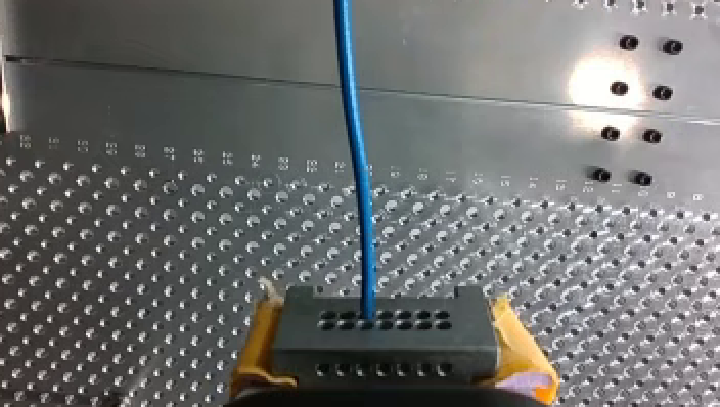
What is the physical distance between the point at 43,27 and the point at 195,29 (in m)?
0.10

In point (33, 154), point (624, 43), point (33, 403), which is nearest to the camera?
point (624, 43)

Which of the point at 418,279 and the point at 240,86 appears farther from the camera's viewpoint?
the point at 418,279

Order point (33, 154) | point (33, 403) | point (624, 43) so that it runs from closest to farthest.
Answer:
point (624, 43), point (33, 154), point (33, 403)

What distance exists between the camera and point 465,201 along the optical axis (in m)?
0.45

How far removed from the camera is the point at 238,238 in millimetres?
455

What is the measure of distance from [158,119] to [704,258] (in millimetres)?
410

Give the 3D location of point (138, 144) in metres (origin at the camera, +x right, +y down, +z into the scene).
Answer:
(-0.155, -0.041, 0.439)

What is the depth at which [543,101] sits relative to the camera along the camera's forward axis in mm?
426

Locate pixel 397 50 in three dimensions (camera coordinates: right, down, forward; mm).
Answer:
(26, -103, 419)

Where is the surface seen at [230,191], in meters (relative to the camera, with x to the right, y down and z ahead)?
(-0.094, -0.009, 0.448)

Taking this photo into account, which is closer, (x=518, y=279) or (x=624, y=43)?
(x=624, y=43)

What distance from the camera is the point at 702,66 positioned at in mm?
419

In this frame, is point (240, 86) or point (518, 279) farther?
point (518, 279)

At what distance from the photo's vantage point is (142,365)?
0.48 m

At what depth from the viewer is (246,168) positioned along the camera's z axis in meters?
0.44

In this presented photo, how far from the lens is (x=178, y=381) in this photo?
487 mm

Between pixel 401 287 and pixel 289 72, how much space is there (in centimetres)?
17.6

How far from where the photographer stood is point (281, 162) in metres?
0.44

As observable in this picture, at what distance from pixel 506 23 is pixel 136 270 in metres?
0.32

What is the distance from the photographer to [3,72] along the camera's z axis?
1.395 feet

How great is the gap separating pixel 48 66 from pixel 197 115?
4.02 inches

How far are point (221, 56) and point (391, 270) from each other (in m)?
0.19
